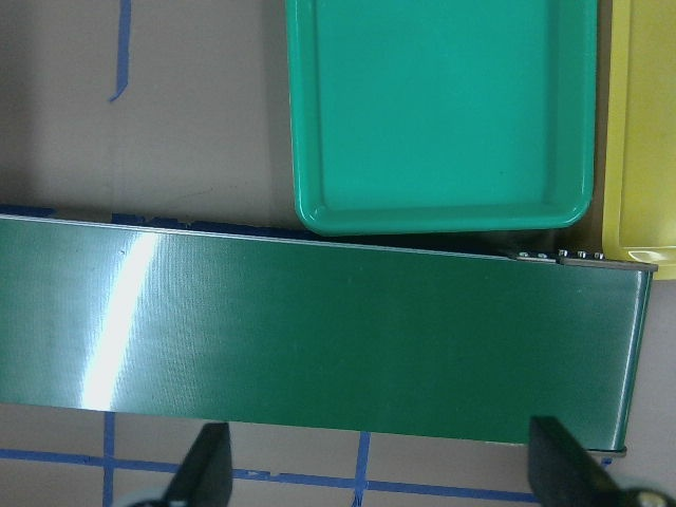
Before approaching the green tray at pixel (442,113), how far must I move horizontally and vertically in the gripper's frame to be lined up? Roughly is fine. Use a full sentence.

Aligning the claw with the green tray at pixel (442,113) in the end effector's frame takes 8 centimeters to the right and 15 centimeters up.

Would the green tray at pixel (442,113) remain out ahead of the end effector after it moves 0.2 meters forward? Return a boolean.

true

